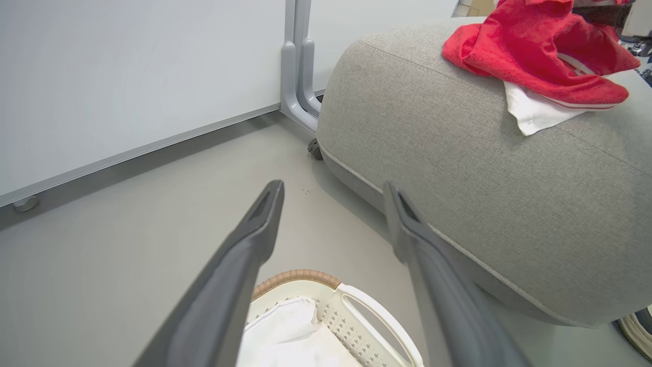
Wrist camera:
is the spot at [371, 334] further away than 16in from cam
No.
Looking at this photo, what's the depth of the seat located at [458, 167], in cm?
About 33.7cm.
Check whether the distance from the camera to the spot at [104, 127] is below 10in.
No.
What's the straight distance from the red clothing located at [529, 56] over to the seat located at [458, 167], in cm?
About 15.2cm.
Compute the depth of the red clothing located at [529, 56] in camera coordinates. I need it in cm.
About 28.2cm.
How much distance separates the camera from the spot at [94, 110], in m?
About 0.396m.
